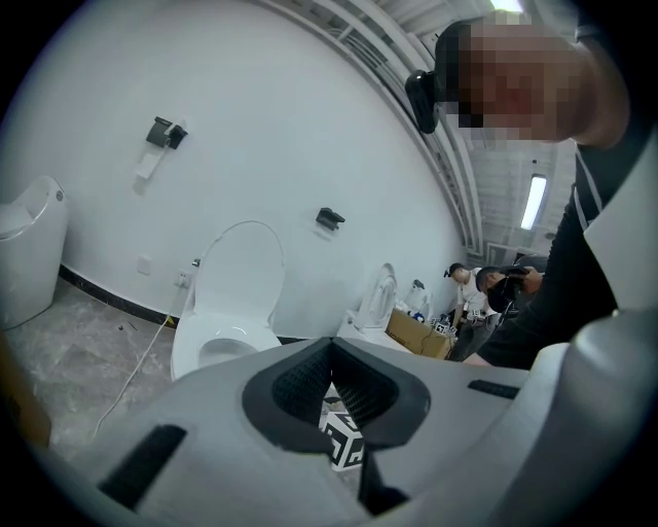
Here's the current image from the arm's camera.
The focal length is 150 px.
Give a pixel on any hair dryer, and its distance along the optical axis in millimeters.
can't see any hair dryer
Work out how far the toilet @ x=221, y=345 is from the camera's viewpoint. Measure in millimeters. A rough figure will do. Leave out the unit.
471
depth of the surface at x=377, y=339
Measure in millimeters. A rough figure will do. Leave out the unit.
1055
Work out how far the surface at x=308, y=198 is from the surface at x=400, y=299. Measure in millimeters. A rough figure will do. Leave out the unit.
1638
